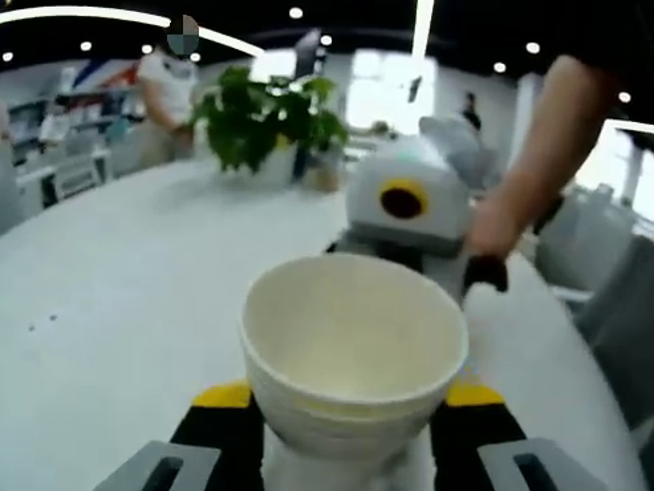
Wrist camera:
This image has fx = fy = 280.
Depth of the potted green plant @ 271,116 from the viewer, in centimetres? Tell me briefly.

In this image, the depth of the potted green plant @ 271,116 is roughly 53.5 centimetres.

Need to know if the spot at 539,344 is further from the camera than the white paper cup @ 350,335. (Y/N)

Y

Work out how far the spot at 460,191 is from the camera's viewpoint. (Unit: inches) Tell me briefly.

The z-distance from the camera to the spot at 460,191 is 5.5 inches.

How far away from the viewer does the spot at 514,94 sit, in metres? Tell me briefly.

In camera coordinates, the spot at 514,94 has a depth of 4.246 metres.

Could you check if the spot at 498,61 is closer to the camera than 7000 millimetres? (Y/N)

Y

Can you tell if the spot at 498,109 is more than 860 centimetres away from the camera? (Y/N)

N

